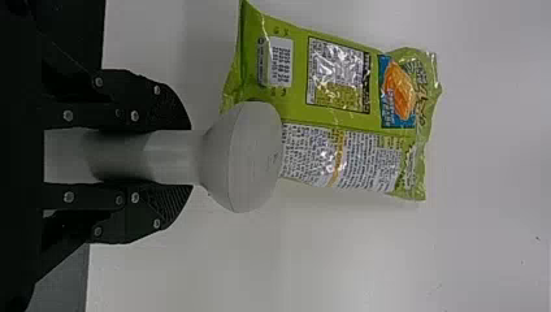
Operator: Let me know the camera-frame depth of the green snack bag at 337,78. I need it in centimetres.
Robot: Its depth is about 24.5 centimetres.
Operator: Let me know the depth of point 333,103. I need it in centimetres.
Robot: Its depth is about 24.1 centimetres.
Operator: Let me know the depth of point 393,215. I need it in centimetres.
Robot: Its depth is about 32.8 centimetres.
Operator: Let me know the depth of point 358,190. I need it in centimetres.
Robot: Its depth is about 31.3 centimetres.
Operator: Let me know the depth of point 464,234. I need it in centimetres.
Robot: Its depth is about 36.3 centimetres.
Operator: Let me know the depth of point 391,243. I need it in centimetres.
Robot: Its depth is about 32.7 centimetres.
